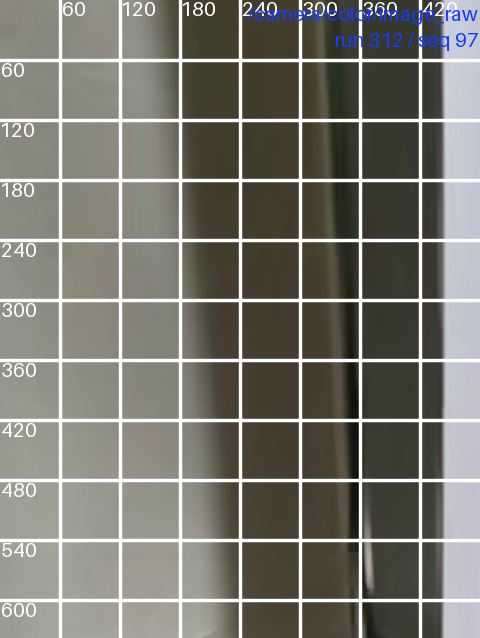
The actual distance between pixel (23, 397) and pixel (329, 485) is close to 0.047 m.
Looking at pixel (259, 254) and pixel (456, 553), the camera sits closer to pixel (259, 254).
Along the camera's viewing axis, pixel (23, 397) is 0.111 m out.
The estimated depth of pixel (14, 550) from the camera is 0.115 m.
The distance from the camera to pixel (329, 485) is 0.131 m.
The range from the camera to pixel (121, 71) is 0.106 m.
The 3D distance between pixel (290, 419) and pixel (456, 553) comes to 0.042 m.
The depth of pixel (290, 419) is 0.126 m.
